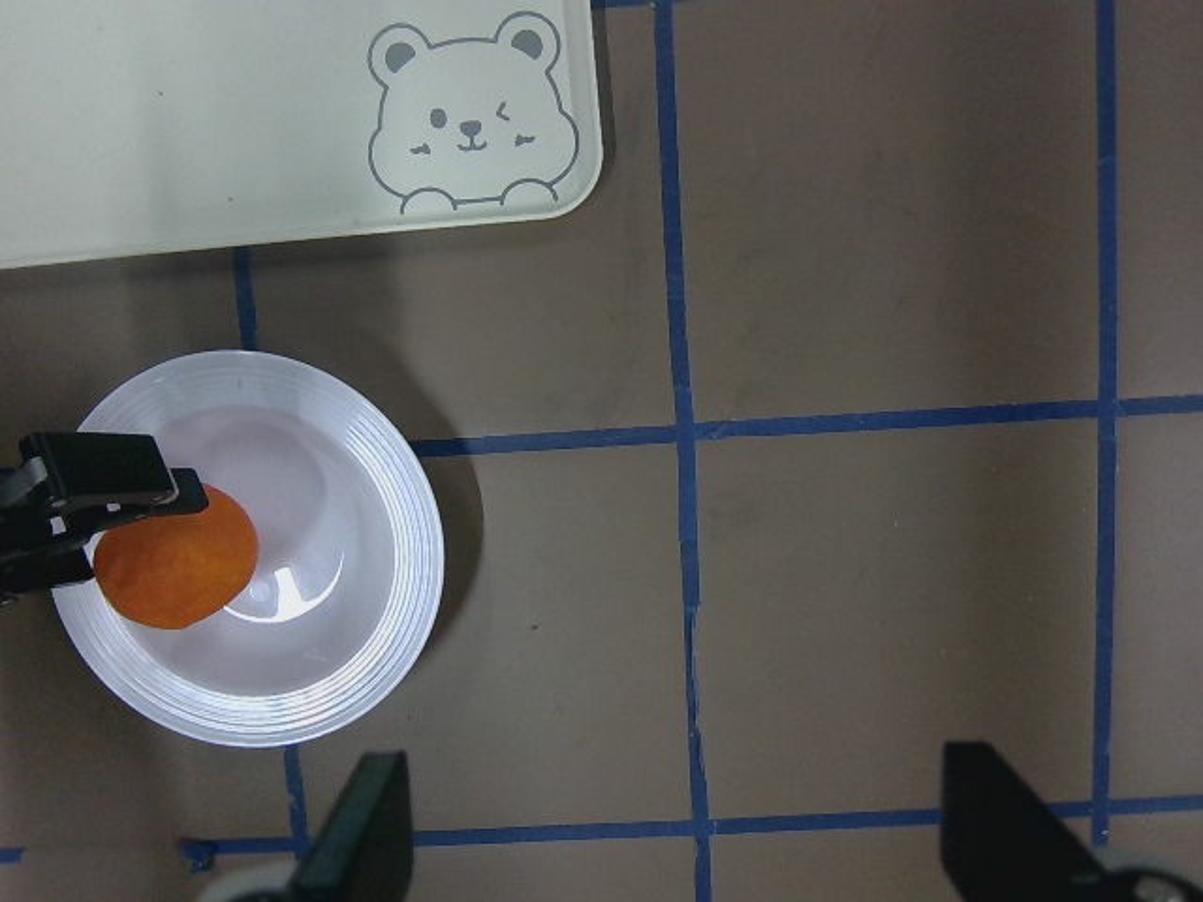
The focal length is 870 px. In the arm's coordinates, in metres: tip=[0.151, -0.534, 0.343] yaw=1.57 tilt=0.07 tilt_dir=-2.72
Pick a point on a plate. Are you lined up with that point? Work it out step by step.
Plate: pixel (328, 628)
Where the gripper would land: (644, 519)
Error right in the image: about -0.186 m
Error up in the image: about -0.059 m
Image right, in the arm's axes = (cos(yaw), sin(yaw)) = (cos(1.57), sin(1.57)) = (0.001, 1.000)
Image up, in the arm's axes = (-sin(yaw), cos(yaw)) = (-1.000, 0.001)
Move = error right * image right + error up * image up = -0.186 * (0.001, 1.000) + (-0.059) * (-1.000, 0.001) = (0.059, -0.186) m
Target = tip + move = (0.151, -0.534) + (0.059, -0.186) = (0.210, -0.720) m
Length of the move = sqrt(0.059^2 + (-0.186)^2) = 0.195 m
Lined up (within 0.02 m)? 0.195 >= 0.02, so no
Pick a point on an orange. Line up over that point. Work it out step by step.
Orange: pixel (170, 572)
Where the gripper would land: (644, 519)
Error right in the image: about -0.240 m
Error up in the image: about -0.012 m
Image right, in the arm's axes = (cos(yaw), sin(yaw)) = (cos(1.57), sin(1.57)) = (0.001, 1.000)
Image up, in the arm's axes = (-sin(yaw), cos(yaw)) = (-1.000, 0.001)
Move = error right * image right + error up * image up = -0.240 * (0.001, 1.000) + (-0.012) * (-1.000, 0.001) = (0.012, -0.240) m
Target = tip + move = (0.151, -0.534) + (0.012, -0.240) = (0.163, -0.774) m
Length of the move = sqrt(0.012^2 + (-0.240)^2) = 0.240 m
Lined up to begin with (within 0.02 m)? 0.240 >= 0.02, so no
